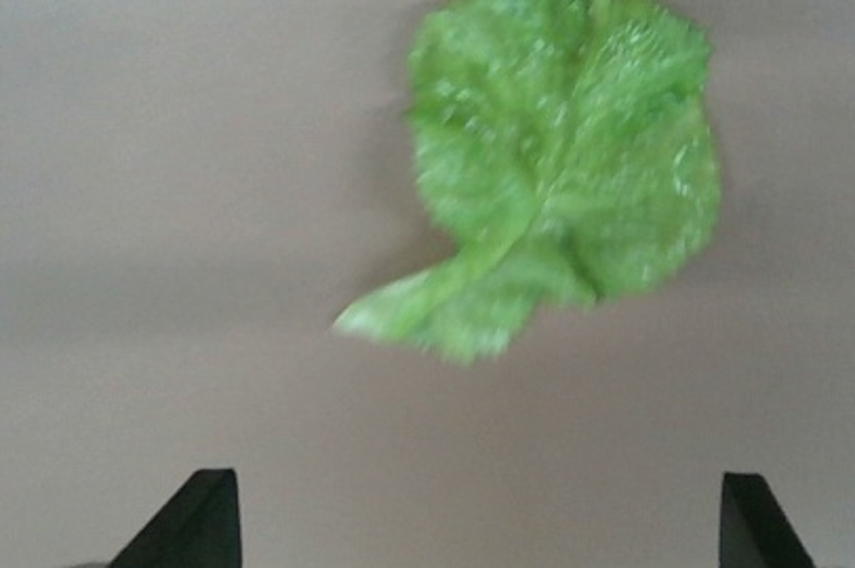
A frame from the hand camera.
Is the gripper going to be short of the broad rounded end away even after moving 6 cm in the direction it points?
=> Yes
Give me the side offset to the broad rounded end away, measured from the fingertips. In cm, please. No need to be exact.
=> 2 cm to the right
